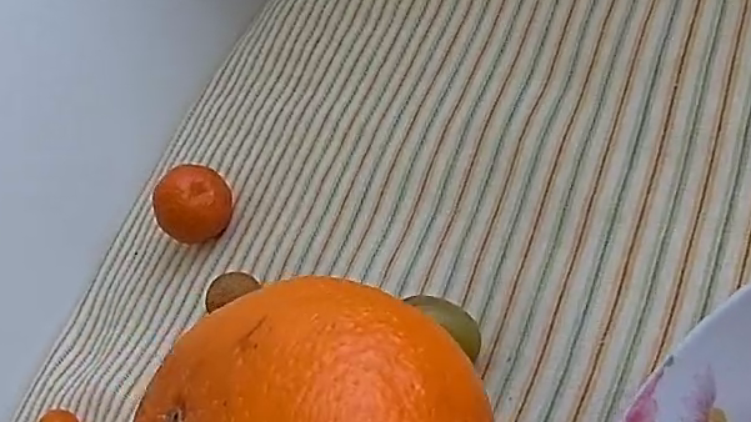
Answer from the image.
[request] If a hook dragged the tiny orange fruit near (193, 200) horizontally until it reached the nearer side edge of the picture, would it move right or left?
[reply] Left
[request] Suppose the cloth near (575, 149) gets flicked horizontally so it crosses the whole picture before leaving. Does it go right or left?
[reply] Left
